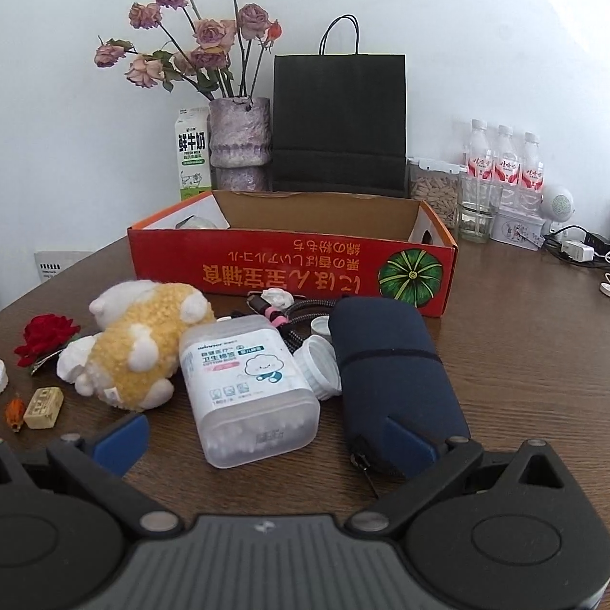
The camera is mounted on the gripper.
If the image centre were the origin and the x-axis pointed right, would the plush toy's x value be positive or negative? Answer: negative
In this photo, which way should my eyes move to go from the small yellow block at pixel (43, 407) to the navy pouch, left or right? Answer: right
A person stands in front of the camera, facing it. Which of their hands, right or left, is nearer to the plush toy? Answer: right
